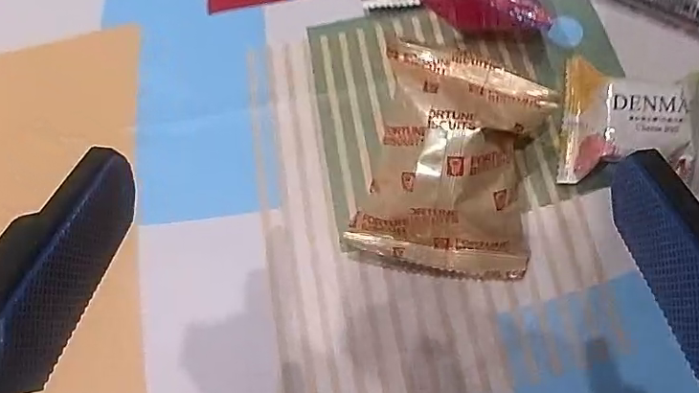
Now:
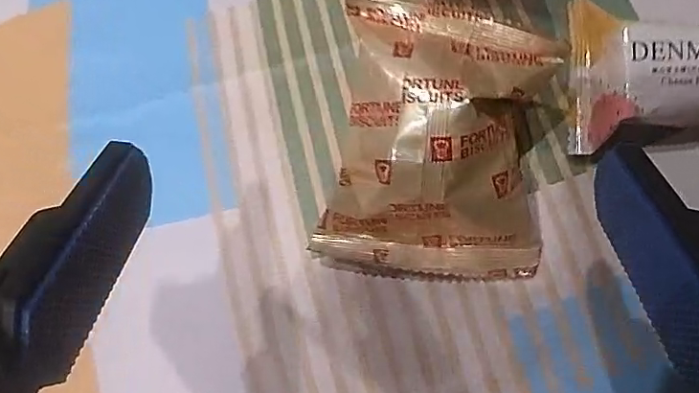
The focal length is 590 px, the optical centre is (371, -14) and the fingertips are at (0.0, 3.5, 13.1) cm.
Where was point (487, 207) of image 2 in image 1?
[488, 217]
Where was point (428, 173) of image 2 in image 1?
[443, 184]
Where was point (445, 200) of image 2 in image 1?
[455, 208]
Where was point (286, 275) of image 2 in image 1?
[319, 265]
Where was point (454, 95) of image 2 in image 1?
[469, 125]
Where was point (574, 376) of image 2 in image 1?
[549, 363]
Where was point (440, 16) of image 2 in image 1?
[462, 63]
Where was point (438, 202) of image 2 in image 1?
[449, 209]
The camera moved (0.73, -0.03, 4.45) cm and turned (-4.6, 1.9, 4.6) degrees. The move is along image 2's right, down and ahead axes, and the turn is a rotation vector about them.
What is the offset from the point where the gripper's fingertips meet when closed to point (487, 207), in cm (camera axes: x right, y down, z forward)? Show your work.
Match in image 1: (488, 217)
Lens distortion: large, but it mostly cancels out here
With the camera's turn undone = (488, 217) rotated by (4.6, -1.9, -4.6) degrees = (481, 154)
Shift in y = 154 - 207 = -53 px
Pixels from centre = 154 - (-14) = 168 px
Depth = (focal length * move down - pixels from centre * move ahead) / shift = (590 * (-0.03) - 168 * 4.45) / (-53) = (-17.7 - 747.6) / (-53) = -765.3 / (-53) = 14.4 cm
Right of the camera ~ 3.0 cm
Down from the camera ~ 5.8 cm
From the fingertips = (right, down, depth) - fingertips = (3.0, 5.8, 14.4) - (0.0, 3.5, 13.1) = (3.0, 2.3, 1.3) cm
Would closing now pinch that exact spot? no
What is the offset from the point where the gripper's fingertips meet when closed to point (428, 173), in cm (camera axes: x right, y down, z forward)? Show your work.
Match in image 1: (443, 184)
Lens distortion: small
With the camera's turn undone = (443, 184) rotated by (4.6, -1.9, -4.6) degrees = (435, 127)
Shift in y = 127 - 173 = -46 px
Pixels from centre = 127 - (-14) = 141 px
Depth = (focal length * move down - pixels from centre * move ahead) / shift = (590 * (-0.03) - 141 * 4.45) / (-46) = (-17.7 - 627.45) / (-46) = -645.15 / (-46) = 14.0 cm
Right of the camera ~ 1.4 cm
Down from the camera ~ 4.6 cm
From the fingertips = (right, down, depth) - fingertips = (1.4, 4.6, 14.0) - (0.0, 3.5, 13.1) = (1.4, 1.1, 0.9) cm
Would closing now pinch that exact spot? maybe
